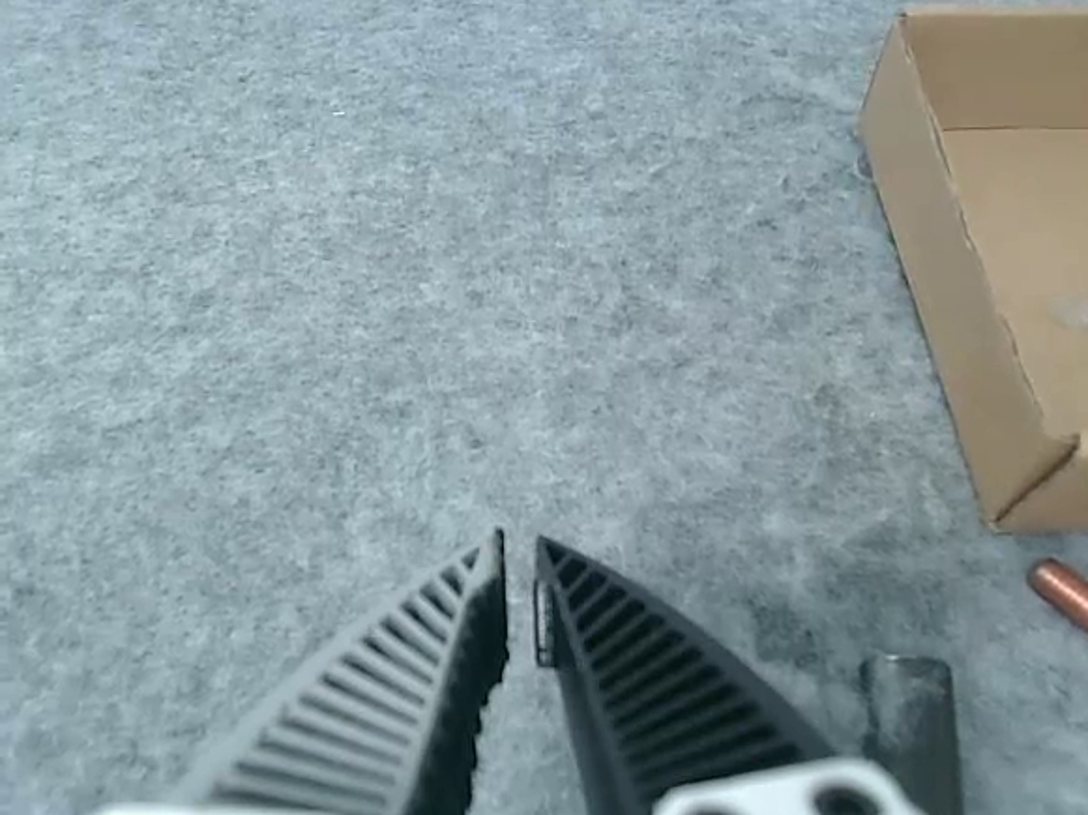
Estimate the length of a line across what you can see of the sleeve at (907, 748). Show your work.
Actual span ≈ 1.8 cm
Opposite edges: (862, 752), (957, 745)
Span in the image = √((957 - 862)² + (752 - 745)²) = 95 px
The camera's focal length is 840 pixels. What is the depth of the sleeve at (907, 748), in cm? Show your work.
Depth = focal length · actual span / span in the image = 840 · 1.8 / 95 = 15.9 cm
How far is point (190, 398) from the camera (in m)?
0.206
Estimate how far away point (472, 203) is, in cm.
23.4
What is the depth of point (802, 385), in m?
0.208
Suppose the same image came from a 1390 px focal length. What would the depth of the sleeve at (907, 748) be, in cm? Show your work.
Depth = focal length · actual span / span in the image = 1390 · 1.8 / 95 = 26.3 cm
